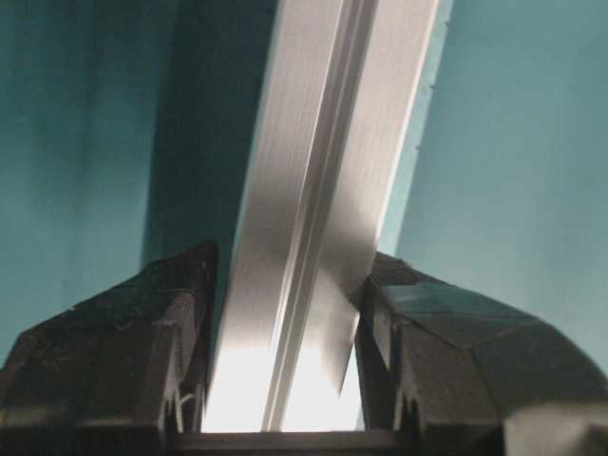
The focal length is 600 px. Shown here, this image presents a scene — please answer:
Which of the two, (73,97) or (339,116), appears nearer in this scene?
(339,116)

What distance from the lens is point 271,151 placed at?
11.3cm

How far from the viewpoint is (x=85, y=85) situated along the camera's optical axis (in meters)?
0.18

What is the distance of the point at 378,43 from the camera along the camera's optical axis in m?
0.11

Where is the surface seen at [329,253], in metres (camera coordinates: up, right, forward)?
(-0.006, 0.007, 0.118)

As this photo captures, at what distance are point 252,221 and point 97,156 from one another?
0.307 ft

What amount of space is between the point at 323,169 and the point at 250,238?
0.064 ft

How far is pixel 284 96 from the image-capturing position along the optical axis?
111 mm

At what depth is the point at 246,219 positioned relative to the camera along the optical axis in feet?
0.38

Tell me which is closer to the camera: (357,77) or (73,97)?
(357,77)

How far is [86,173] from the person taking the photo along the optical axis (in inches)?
7.48

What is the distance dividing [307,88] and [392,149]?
0.02 meters

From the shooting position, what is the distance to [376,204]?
118mm

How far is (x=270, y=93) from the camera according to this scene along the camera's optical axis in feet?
0.36

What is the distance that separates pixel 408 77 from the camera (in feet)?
0.37

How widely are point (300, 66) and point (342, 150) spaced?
17mm

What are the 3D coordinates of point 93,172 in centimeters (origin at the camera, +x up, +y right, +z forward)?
(1.6, -6.3, 19.0)

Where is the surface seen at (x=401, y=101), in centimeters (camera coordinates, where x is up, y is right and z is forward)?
(2.3, 2.0, 11.4)

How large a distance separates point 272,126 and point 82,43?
98mm
